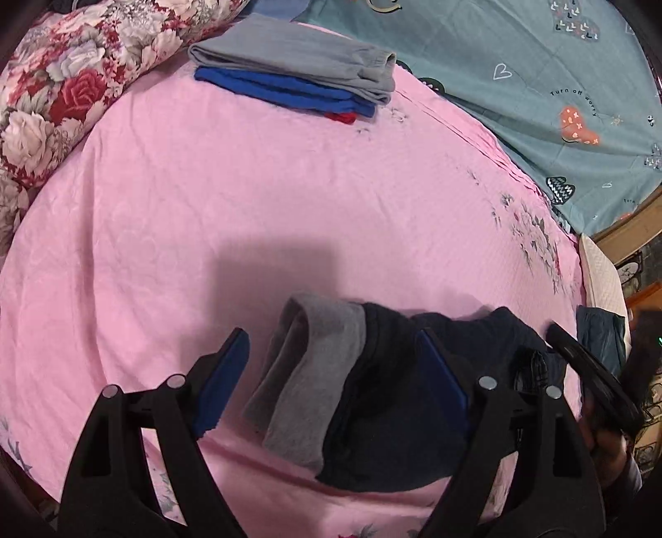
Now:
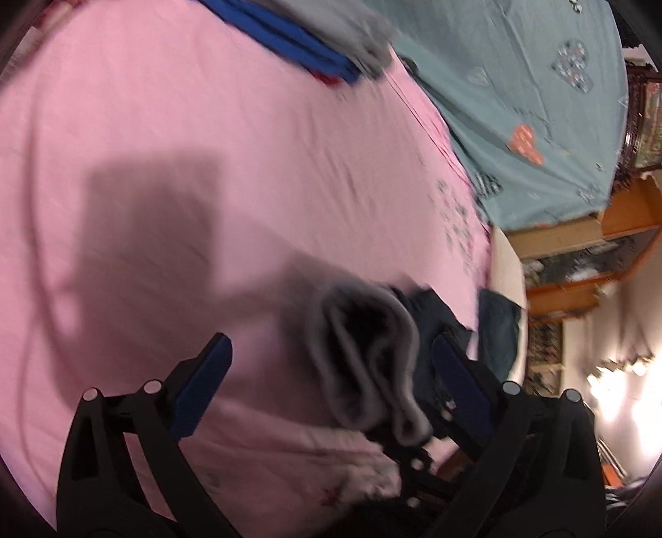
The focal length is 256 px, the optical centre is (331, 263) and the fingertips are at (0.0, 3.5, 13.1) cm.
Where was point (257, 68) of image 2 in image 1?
[266, 123]
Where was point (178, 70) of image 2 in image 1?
[198, 138]
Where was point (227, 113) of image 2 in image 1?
[242, 164]
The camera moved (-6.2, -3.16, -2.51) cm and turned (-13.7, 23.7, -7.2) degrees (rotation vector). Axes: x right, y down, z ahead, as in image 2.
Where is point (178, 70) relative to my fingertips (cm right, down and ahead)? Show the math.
Same point in image 1: (198, 138)
Lens distortion: large, but it mostly cancels out here
With the camera's turn undone = (198, 138) rotated by (13.7, -23.7, 7.2) degrees = (-13, -77)
Parallax in x = -13 - 178 = -191 px
Pixels from centre = -13 - 331 = -344 px
Depth = (focal length * move right - pixels from centre * move ahead) / parallax = (256 * (-6.2) - (-344) * (-2.51)) / (-191) = (-1587.2 - 863.44) / (-191) = -2450.64 / (-191) = 12.8 cm
Right of the camera: about -11.8 cm
Down from the camera: about -15.0 cm
From the fingertips = (right, down, depth) - fingertips = (-11.8, -15.0, 12.8) - (0.0, 3.5, 13.1) = (-11.8, -18.5, -0.3) cm
Between the fingers? no
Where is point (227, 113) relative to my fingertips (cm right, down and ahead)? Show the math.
Same point in image 1: (242, 164)
Lens distortion: large, but it mostly cancels out here
With the camera's turn undone = (242, 164) rotated by (13.7, -23.7, 7.2) degrees = (88, 12)
Parallax in x = 88 - 227 = -139 px
Pixels from centre = 88 - 331 = -243 px
Depth = (focal length * move right - pixels from centre * move ahead) / parallax = (256 * (-6.2) - (-243) * (-2.51)) / (-139) = (-1587.2 - 609.93) / (-139) = -2197.13 / (-139) = 15.8 cm
Right of the camera: about -7.9 cm
Down from the camera: about -11.4 cm
From the fingertips = (right, down, depth) - fingertips = (-7.9, -11.4, 15.8) - (0.0, 3.5, 13.1) = (-7.9, -14.9, 2.7) cm
Between the fingers? no
